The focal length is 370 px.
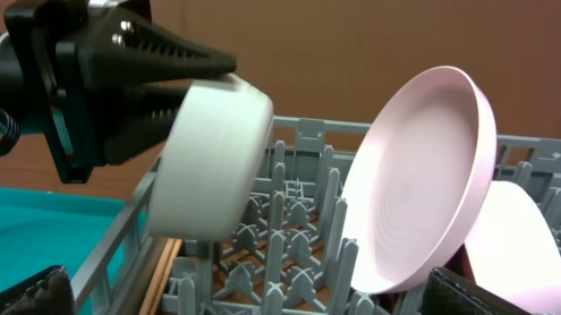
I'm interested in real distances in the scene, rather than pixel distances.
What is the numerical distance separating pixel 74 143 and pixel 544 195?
1.700ft

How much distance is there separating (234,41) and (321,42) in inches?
5.16

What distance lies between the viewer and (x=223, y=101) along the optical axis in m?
0.18

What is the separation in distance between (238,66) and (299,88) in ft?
0.34

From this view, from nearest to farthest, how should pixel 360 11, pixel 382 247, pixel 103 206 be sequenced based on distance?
pixel 382 247
pixel 103 206
pixel 360 11

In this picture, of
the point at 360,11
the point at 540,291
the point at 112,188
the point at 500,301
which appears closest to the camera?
the point at 500,301

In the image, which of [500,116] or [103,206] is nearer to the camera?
[103,206]

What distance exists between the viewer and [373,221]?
12.98 inches

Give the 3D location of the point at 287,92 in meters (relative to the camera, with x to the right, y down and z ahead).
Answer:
(0.009, -0.103, 0.587)

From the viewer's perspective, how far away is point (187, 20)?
53.9cm

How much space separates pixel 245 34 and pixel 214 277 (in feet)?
1.21

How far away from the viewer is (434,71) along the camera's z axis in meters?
0.30

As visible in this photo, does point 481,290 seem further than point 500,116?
No

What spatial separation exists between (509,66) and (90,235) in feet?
2.01

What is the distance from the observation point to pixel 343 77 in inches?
22.72

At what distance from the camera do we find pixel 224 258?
347 millimetres

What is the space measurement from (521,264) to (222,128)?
188mm

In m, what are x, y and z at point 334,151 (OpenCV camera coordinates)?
(0.065, -0.008, 0.461)

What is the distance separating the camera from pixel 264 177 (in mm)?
476

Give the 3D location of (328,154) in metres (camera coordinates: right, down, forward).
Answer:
(0.055, -0.003, 0.446)

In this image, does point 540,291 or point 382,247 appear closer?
point 540,291

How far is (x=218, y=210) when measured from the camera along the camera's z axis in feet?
0.59

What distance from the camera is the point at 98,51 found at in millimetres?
156
